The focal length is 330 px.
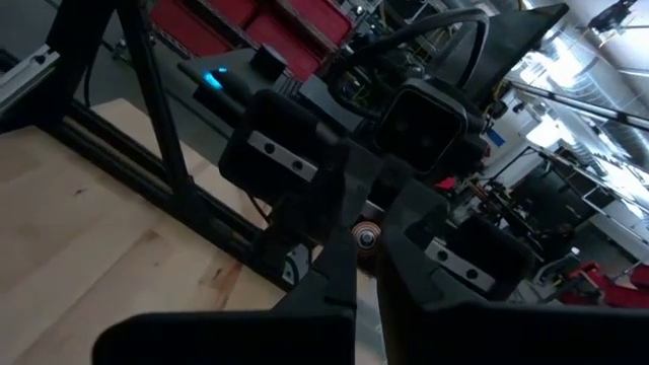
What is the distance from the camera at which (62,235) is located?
1.156 ft

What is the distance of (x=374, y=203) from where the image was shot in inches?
7.89

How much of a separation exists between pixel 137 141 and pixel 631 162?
5.734m

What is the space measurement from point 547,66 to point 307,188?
5.020m

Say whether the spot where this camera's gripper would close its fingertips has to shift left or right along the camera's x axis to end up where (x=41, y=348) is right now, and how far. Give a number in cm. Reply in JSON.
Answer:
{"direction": "left", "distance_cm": 25.1}

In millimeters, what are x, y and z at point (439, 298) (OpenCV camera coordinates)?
(21, 21, 61)

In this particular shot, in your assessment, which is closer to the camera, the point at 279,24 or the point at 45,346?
the point at 45,346

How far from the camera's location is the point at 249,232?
20.90 inches

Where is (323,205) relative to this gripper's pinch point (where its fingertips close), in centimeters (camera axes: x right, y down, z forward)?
(-1.2, -0.7, 7.2)

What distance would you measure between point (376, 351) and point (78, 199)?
1.602 feet

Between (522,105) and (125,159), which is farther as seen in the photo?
(522,105)

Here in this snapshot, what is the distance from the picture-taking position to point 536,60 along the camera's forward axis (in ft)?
13.704

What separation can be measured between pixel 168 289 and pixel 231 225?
0.494 feet

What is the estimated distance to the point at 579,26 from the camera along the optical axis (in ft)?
11.425

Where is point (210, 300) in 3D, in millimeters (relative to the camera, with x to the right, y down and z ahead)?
(-149, 148, 419)

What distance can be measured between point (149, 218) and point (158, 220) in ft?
0.039

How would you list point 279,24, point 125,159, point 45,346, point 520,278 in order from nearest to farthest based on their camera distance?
point 520,278 → point 45,346 → point 125,159 → point 279,24

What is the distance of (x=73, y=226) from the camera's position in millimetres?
366

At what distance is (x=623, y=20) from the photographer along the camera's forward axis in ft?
10.375

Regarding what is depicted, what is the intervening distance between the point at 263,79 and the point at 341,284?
1.036m

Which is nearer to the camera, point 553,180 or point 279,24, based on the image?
point 279,24

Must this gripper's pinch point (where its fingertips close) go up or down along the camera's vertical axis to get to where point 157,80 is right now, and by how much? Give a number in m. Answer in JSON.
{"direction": "up", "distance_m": 0.145}

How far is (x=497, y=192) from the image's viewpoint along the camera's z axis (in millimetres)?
4414

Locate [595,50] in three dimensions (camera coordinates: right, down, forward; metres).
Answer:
(2.976, -1.490, 3.622)

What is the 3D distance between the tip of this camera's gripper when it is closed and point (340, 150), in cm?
8.1

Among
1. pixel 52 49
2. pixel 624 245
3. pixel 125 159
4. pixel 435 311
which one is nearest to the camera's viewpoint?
pixel 435 311

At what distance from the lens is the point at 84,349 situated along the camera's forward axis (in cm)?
29.4
